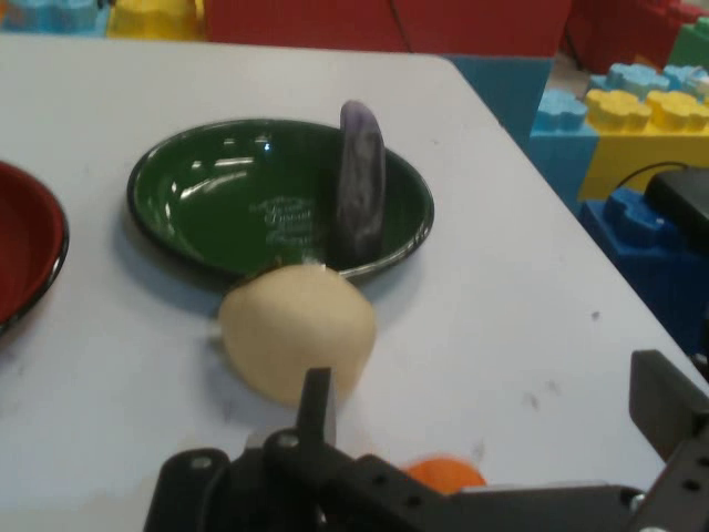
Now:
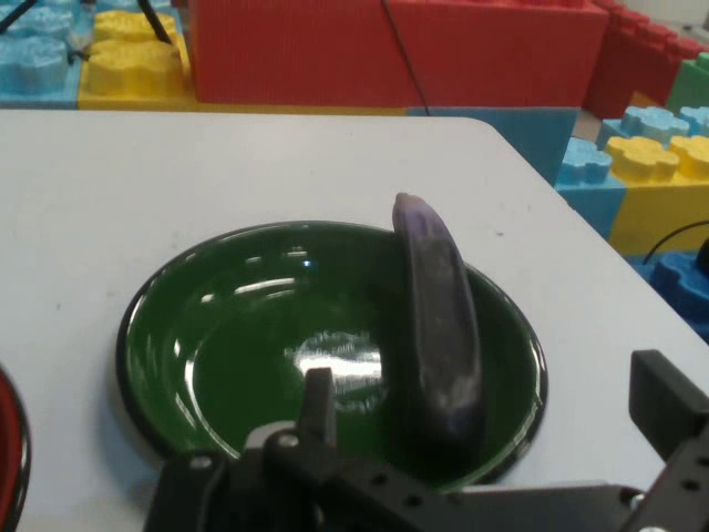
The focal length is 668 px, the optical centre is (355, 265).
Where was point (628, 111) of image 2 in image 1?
[613, 67]
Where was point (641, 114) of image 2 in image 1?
[625, 71]
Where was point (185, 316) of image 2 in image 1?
[179, 176]
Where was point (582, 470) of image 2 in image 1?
[451, 286]
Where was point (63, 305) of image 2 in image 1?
[91, 169]
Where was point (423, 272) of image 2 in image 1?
[352, 150]
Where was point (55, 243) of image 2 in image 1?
[86, 130]
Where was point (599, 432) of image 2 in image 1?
[471, 267]
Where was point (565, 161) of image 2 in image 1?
[541, 109]
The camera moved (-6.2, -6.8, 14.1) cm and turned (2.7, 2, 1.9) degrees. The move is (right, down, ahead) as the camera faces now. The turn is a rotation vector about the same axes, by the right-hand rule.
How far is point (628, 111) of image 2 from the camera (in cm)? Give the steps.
Same point in image 1: (613, 67)
Lens distortion: small
Without the rotation = (613, 67) rotated by (-2.7, -2, -1.9) degrees = (577, 95)
Shift in x = 577 - 628 = -51 px
Pixels from centre = 577 - 355 = 222 px
Depth = (focal length * move right - pixels from centre * move ahead) / shift = (668 * (-6.2) - 222 * 14.1) / (-51) = (-4141.6 - 3130.2) / (-51) = -7271.8 / (-51) = 142.6 cm
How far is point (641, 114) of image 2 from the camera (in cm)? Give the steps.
Same point in image 1: (625, 71)
Lens distortion: small
Without the rotation = (625, 71) rotated by (-2.7, -2, -1.9) degrees = (589, 99)
Shift in x = 589 - 641 = -52 px
Pixels from centre = 589 - 355 = 234 px
Depth = (focal length * move right - pixels from centre * move ahead) / shift = (668 * (-6.2) - 234 * 14.1) / (-52) = (-4141.6 - 3299.4) / (-52) = -7441 / (-52) = 143.1 cm
